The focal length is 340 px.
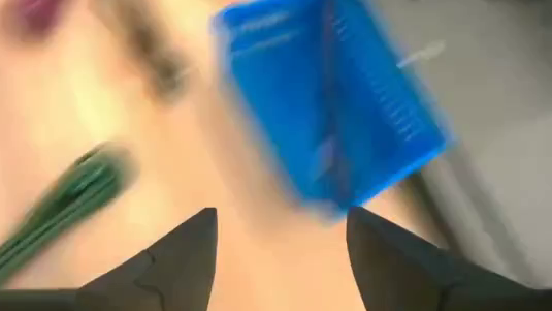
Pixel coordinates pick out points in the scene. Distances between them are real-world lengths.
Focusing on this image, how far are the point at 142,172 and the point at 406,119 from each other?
20.1 centimetres

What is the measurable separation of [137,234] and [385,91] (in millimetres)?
212

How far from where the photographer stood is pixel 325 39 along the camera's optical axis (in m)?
0.28

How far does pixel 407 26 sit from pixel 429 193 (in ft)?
4.88

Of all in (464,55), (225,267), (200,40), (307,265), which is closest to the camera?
(225,267)

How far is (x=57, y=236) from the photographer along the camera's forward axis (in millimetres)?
192

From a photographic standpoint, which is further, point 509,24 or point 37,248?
point 509,24

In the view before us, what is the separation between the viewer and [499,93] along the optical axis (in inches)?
64.66

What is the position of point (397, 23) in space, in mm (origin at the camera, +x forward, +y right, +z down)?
(1559, 548, -597)

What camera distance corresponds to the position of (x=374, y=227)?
90 millimetres

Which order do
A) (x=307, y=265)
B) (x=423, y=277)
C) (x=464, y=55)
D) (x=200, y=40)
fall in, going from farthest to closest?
(x=464, y=55) → (x=200, y=40) → (x=307, y=265) → (x=423, y=277)

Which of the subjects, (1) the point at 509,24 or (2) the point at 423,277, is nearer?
(2) the point at 423,277

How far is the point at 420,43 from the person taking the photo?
61.62 inches

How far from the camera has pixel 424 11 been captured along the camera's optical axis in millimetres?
1638

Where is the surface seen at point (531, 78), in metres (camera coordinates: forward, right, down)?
(1.747, 1.268, -0.384)

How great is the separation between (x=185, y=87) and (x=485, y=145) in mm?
1602

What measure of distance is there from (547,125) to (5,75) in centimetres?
209.2

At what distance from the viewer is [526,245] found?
4.745 feet

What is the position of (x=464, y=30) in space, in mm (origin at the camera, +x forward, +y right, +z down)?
(1688, 912, -605)

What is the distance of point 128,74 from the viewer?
0.24 metres

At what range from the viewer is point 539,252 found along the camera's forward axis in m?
1.46

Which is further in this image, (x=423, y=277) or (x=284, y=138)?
(x=284, y=138)
